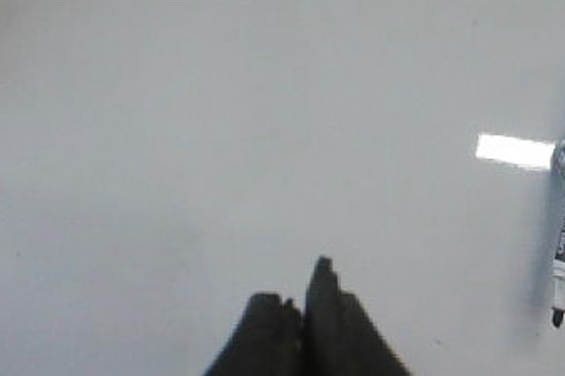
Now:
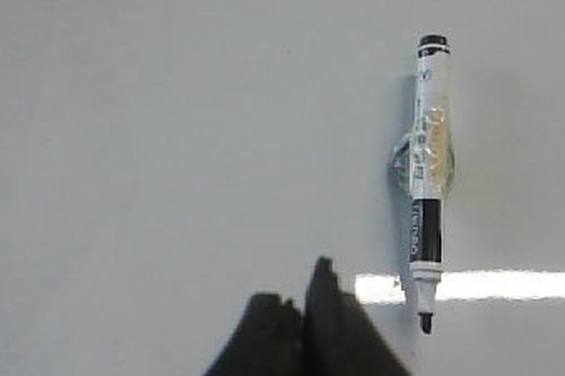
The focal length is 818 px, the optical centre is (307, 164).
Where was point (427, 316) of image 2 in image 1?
[559, 312]
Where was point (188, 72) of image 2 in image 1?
[372, 32]
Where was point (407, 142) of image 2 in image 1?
out of view
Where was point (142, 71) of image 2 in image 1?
[329, 24]
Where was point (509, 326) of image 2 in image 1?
out of view
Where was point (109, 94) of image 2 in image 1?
[294, 42]
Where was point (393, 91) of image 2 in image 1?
out of view
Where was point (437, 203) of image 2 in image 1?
out of view
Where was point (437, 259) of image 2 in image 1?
out of view
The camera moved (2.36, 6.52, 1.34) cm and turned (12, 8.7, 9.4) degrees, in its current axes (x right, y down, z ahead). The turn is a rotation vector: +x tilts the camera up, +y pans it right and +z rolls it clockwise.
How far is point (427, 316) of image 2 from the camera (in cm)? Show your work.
In image 1: (559, 312)
Lens distortion: small
With the camera's turn undone = (559, 312) rotated by (-12, -8.7, -9.4) degrees = (473, 454)
Disparity in y = 454 - 316 = 138 px
Pixels from centre = 454 - 164 = 290 px
Depth = (focal length * move down - pixels from centre * move ahead) / disparity = (818 * 6.52 - 290 * 1.34) / 138 = (5333.36 - 388.6) / 138 = 4944.76 / 138 = 35.8 cm
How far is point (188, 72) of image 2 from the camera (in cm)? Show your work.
In image 1: (372, 32)
Lens distortion: small
With the camera's turn undone = (372, 32) rotated by (-12, -8.7, -9.4) degrees = (239, 205)
Disparity in y = 205 - 72 = 133 px
Pixels from centre = 205 - 164 = 41 px
Depth = (focal length * move down - pixels from centre * move ahead) / disparity = (818 * 6.52 - 41 * 1.34) / 133 = (5333.36 - 54.94) / 133 = 5278.42 / 133 = 39.7 cm
